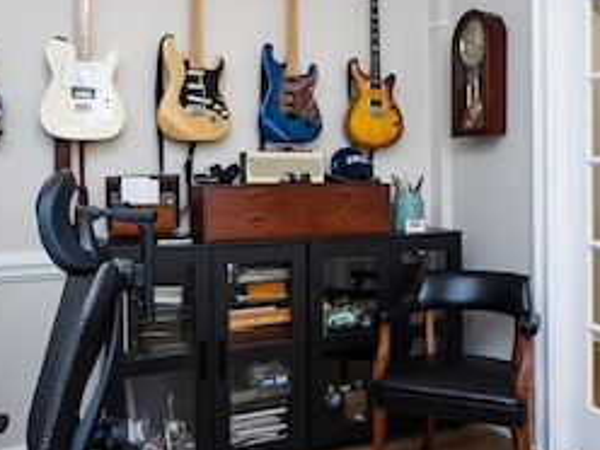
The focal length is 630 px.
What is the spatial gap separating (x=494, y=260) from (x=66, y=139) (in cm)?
185

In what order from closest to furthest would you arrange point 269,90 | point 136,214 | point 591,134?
point 136,214, point 591,134, point 269,90

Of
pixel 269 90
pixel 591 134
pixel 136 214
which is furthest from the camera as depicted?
pixel 269 90

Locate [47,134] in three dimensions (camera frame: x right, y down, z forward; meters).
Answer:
(-0.96, -0.37, 2.55)

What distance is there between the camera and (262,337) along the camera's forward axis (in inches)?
101

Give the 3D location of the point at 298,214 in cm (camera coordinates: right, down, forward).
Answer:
(1, -5, 255)

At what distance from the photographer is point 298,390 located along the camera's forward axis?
102 inches

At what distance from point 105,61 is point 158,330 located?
108 centimetres

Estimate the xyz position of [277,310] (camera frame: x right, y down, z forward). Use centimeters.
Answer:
(-7, 34, 258)

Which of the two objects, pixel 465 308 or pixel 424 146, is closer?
pixel 465 308

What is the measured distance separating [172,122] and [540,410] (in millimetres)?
1912

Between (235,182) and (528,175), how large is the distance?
1.21 meters

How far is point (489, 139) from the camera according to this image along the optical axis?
8.99 feet

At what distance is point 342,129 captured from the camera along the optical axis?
2.96 metres

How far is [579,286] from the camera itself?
7.92 ft

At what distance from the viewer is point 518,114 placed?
2532 millimetres

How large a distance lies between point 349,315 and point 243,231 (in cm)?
59

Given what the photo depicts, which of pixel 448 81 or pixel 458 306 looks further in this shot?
pixel 448 81

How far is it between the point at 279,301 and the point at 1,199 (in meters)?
1.13

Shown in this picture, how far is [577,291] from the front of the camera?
242 centimetres

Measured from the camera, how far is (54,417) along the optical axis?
0.95 metres

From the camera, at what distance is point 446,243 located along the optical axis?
9.04ft

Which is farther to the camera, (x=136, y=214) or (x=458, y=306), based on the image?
(x=458, y=306)
